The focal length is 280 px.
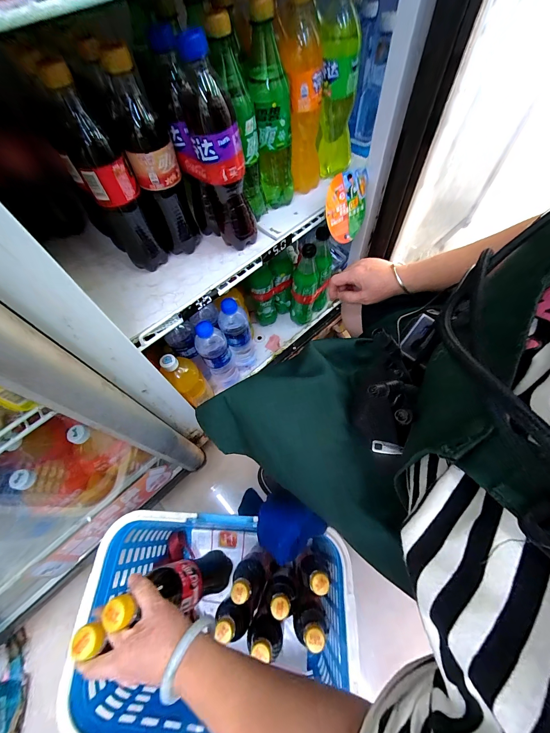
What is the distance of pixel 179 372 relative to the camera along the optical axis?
561mm

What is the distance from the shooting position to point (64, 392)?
0.276m

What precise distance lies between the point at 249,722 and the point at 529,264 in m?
0.374

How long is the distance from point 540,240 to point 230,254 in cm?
41.9

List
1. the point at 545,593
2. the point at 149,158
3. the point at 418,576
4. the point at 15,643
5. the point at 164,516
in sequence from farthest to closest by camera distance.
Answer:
the point at 15,643, the point at 164,516, the point at 149,158, the point at 418,576, the point at 545,593

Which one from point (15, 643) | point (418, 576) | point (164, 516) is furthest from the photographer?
point (15, 643)

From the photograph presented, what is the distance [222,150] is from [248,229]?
127 mm

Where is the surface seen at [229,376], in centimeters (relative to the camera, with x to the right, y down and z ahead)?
(-11.6, 2.5, 72.3)

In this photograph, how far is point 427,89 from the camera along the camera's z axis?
0.377 meters

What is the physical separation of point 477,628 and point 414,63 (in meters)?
0.594

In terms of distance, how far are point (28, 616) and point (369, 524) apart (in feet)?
2.254

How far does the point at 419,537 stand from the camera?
0.477 ft

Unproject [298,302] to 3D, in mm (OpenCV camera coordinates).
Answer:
(59, -161, 712)

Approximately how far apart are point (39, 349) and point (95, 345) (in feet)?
0.256

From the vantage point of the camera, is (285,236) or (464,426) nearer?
(464,426)

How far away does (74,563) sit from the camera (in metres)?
0.533

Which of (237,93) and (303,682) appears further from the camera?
(237,93)

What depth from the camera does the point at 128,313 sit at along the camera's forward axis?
17.10 inches

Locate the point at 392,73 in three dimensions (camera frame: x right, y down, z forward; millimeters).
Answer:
(162, -406, 391)

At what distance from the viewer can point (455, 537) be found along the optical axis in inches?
5.41

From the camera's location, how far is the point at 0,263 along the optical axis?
22.1cm

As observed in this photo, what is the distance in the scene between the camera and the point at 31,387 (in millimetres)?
248

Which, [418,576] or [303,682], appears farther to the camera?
[303,682]
